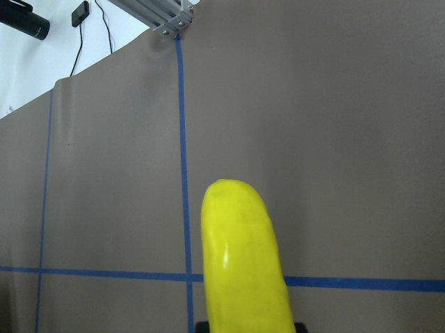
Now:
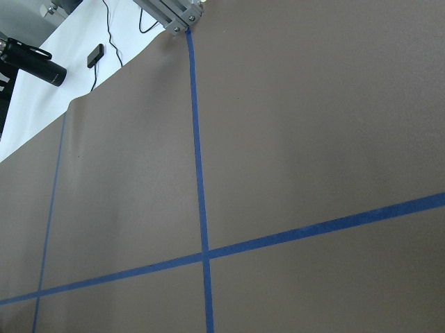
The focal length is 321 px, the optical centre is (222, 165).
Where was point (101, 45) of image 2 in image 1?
[85, 2]
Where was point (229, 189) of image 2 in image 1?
hidden
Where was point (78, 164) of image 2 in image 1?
[70, 153]
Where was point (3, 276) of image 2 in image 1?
[4, 246]
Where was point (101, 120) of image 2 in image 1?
[91, 110]
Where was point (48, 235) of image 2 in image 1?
[44, 218]
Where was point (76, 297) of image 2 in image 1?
[75, 283]
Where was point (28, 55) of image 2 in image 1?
[6, 7]
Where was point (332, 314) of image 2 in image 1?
out of view
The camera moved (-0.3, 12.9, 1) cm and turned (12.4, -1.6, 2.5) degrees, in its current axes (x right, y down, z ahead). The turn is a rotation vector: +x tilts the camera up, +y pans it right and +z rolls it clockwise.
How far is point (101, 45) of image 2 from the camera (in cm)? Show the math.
Same point in image 1: (85, 2)
Lens distortion: small
Corrected for the turn = (85, 2) rotated by (-12.4, 1.6, -2.5) degrees = (101, 88)
Disparity in y = 88 − 45 = 43 px
Pixels from centre = 88 − 165 = -77 px
Depth = (focal length × move down − pixels from centre × move ahead) ÷ disparity = (321 × 12.9 − (-77) × 1) ÷ 43 = (4140.9 − (-77)) ÷ 43 = 4217.9 ÷ 43 = 98.1 cm
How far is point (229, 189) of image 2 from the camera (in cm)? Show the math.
Same point in image 1: hidden, so can't triangulate
Depth by eye ≈ 37.8 cm
